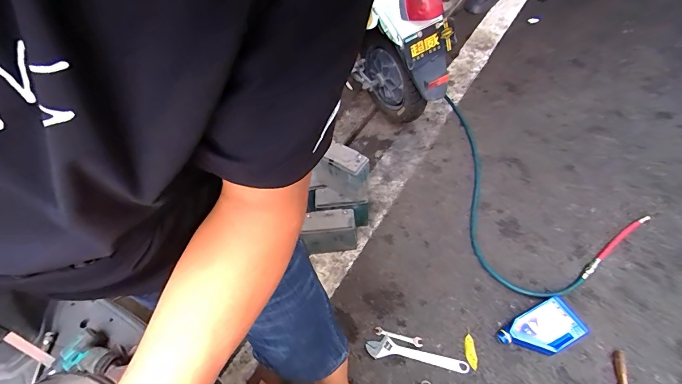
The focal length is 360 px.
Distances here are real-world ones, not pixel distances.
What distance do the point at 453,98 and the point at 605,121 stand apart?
61.4 cm

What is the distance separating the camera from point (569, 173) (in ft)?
4.213

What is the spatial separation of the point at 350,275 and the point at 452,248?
0.363 meters

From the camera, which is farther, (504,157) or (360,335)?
(504,157)

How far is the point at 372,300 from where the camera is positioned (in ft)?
3.809

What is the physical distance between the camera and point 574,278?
3.726ft

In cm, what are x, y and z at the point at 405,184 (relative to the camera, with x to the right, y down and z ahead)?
(24.8, -3.1, 138.7)

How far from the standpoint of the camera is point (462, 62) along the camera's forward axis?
180.4 centimetres

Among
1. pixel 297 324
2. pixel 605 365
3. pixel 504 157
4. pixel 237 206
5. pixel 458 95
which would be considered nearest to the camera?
pixel 237 206

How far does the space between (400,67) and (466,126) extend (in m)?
0.483

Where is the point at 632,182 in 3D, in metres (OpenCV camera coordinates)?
(1.044, -0.035, 1.296)

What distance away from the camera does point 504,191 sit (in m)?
1.336

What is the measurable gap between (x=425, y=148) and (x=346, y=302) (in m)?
0.680

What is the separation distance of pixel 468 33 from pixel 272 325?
188.4cm

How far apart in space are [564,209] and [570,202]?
31mm

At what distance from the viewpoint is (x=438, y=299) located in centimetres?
115.3

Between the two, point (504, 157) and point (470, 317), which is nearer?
point (470, 317)

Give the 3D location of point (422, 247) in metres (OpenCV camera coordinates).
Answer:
(0.282, 0.191, 1.247)

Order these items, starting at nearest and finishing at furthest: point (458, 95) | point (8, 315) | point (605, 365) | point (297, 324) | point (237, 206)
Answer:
point (237, 206) → point (297, 324) → point (8, 315) → point (605, 365) → point (458, 95)

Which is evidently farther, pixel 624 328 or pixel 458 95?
pixel 458 95

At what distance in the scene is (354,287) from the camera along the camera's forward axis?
120.8cm

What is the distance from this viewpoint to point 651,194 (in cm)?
129.1

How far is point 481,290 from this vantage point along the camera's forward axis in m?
1.156
